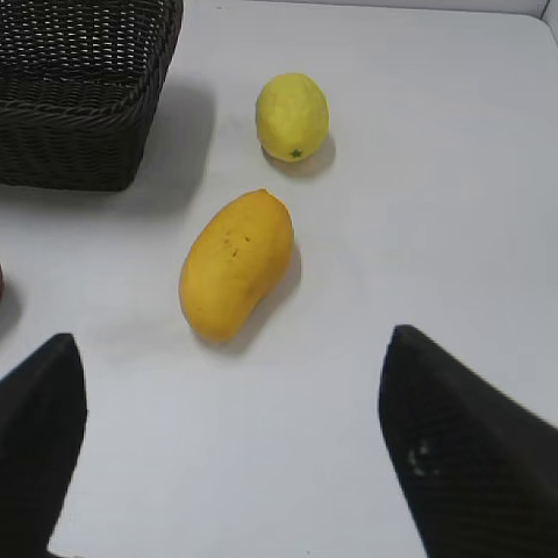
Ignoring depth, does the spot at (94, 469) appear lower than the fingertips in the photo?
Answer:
yes
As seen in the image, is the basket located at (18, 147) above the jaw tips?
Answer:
yes
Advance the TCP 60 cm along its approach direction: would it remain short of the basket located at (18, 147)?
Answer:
no
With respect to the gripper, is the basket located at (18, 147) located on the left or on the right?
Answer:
left
